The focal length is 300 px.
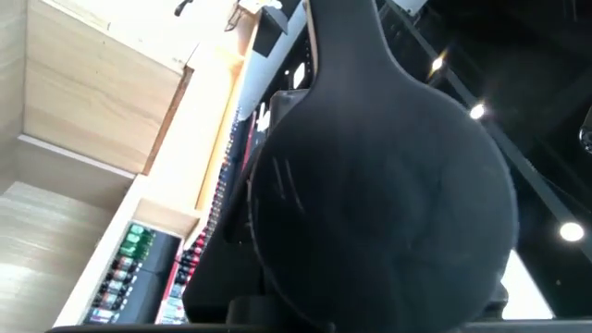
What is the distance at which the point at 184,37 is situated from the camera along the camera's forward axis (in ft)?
1.994

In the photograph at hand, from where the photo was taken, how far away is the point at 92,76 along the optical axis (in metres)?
0.554

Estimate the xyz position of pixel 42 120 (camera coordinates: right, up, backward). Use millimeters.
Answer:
(-519, 92, -613)

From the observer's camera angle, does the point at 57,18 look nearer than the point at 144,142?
Yes

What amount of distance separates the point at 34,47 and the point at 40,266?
1.438ft

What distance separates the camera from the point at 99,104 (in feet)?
1.936

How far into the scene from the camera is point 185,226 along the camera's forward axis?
0.830 m

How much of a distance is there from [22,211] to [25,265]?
13.6 centimetres

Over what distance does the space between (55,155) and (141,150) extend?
0.631ft

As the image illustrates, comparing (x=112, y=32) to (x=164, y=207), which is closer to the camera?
(x=112, y=32)

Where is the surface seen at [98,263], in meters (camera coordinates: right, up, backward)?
(-0.317, -0.158, -0.483)

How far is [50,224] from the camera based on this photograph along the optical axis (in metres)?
0.688

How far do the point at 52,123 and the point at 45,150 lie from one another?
0.075 meters

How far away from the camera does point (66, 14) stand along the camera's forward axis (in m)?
0.489

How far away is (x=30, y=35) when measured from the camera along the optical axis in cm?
50.9

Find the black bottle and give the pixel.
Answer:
(379, 193)

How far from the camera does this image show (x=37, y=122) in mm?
616

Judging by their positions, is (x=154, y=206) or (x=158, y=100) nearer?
(x=158, y=100)
